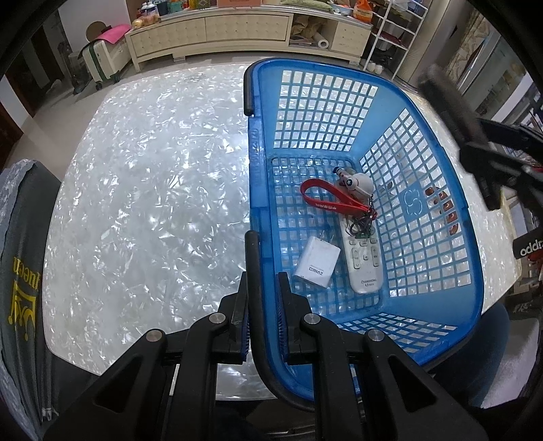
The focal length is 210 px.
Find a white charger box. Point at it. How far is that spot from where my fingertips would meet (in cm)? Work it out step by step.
Where the fingertips would meet: pixel (267, 279), depth ~ 13.1 cm
White charger box: pixel (317, 263), depth ~ 20.5 cm
Ahead = object depth - fingertip depth = 20.5 - 13.1 = 7.4 cm
Right of the fingertips ~ 5.0 cm
Down from the fingertips ~ 0.3 cm
Total distance = sqrt(ahead**2 + right**2 + down**2) = sqrt(7.4**2 + 5.0**2 + 0.3**2) = 8.9 cm
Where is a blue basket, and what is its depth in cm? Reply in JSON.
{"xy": [421, 343], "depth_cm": 10.7}
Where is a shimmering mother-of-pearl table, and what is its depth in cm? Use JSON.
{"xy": [142, 189], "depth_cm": 24.8}
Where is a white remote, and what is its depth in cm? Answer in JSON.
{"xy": [363, 261], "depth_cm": 20.9}
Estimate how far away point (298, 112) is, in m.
0.218
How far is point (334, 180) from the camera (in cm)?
26.8
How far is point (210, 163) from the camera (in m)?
0.268
